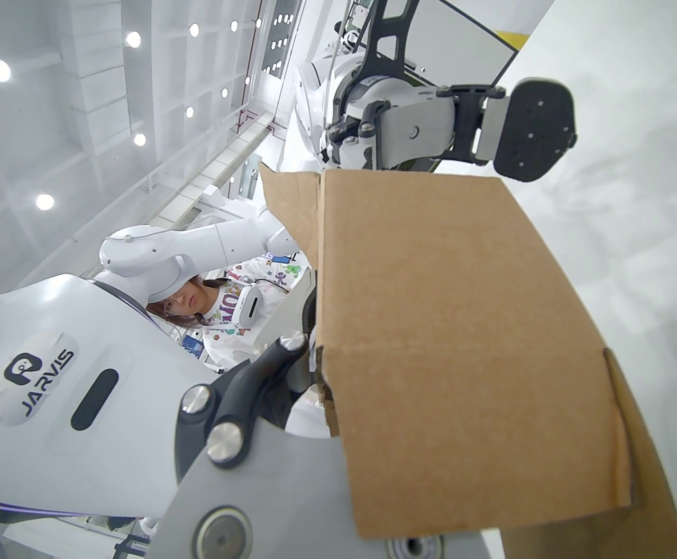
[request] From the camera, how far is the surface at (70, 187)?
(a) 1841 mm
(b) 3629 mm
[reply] b
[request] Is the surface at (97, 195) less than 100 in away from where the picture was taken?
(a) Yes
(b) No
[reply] b
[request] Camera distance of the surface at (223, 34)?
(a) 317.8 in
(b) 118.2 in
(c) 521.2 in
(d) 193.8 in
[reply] d
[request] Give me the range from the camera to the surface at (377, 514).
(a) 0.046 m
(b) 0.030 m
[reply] a
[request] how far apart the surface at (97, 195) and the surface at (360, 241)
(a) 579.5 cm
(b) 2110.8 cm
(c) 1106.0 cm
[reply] a
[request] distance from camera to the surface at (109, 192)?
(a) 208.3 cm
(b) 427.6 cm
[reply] b
